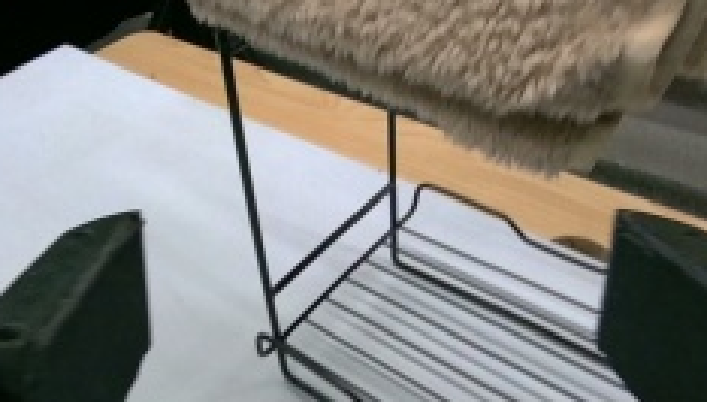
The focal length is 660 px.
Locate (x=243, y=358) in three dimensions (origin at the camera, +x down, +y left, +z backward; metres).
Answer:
(0.088, 0.062, -0.363)

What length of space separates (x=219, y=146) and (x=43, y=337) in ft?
1.547

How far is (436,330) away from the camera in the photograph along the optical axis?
0.373 meters

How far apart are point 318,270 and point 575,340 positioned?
154 millimetres

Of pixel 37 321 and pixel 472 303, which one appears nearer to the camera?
pixel 37 321

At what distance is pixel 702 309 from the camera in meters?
0.079

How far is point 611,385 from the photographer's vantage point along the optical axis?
0.342m

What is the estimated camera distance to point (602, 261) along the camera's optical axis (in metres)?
0.435

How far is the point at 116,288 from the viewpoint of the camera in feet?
0.270

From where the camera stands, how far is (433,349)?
0.363 metres

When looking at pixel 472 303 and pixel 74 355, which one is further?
pixel 472 303

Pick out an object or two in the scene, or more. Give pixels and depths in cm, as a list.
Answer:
- shelf [493,373]: 35.0 cm

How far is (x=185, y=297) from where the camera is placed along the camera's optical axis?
1.309 feet

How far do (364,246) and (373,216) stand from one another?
3.2 centimetres

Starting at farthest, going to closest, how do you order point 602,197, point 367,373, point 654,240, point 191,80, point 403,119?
point 191,80 → point 403,119 → point 602,197 → point 367,373 → point 654,240

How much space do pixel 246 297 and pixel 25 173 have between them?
239mm

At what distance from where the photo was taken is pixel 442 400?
1.106 ft

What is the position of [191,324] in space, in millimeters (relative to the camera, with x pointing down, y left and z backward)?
(73, 96, -382)
